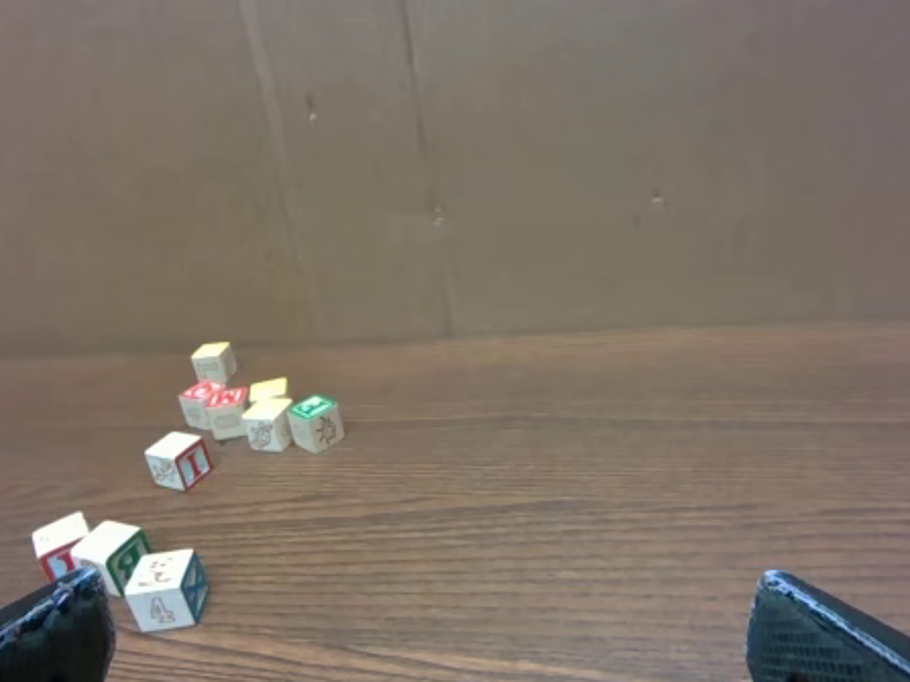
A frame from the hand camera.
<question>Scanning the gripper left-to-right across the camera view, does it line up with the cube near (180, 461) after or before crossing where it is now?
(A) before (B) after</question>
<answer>(A) before</answer>
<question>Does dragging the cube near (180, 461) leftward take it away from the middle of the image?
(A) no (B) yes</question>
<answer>(B) yes</answer>
